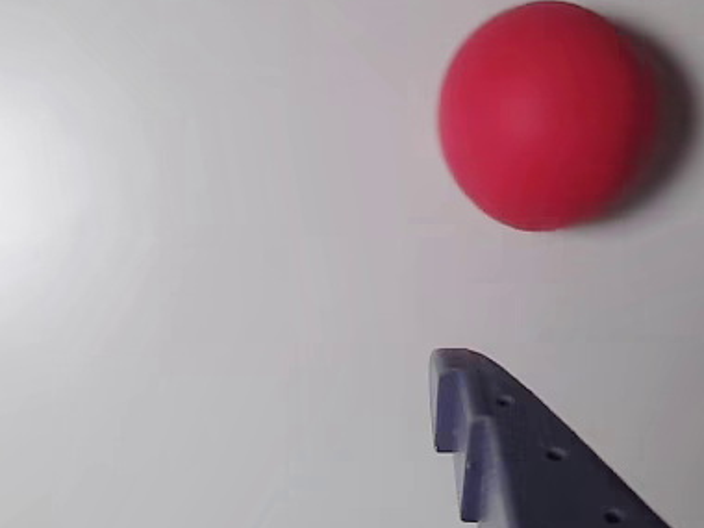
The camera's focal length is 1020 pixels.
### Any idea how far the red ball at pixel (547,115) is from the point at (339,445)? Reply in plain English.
approx 0.119 meters

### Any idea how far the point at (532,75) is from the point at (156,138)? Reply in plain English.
approx 0.120 meters

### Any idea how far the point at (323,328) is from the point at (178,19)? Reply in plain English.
approx 0.104 meters

